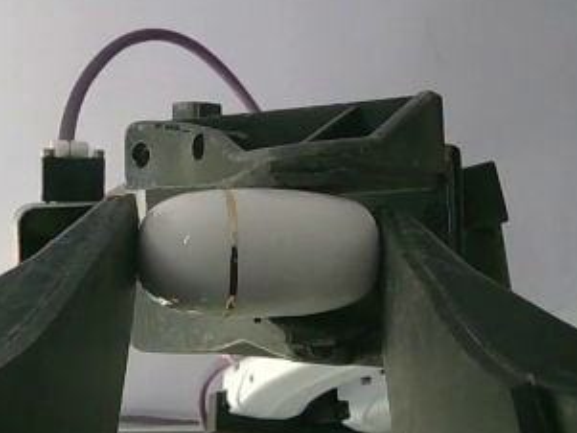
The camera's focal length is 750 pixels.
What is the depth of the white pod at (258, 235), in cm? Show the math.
Physical size ≈ 2.2 cm
Edges: (258, 188), (258, 317)
Apparent size = 317 − 188 = 129 px
Depth = focal length × physical size ÷ apparent size = 750 × 2.2 ÷ 129 = 12.8 cm
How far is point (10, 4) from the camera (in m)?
0.769
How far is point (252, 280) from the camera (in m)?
0.125
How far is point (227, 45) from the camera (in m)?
0.764
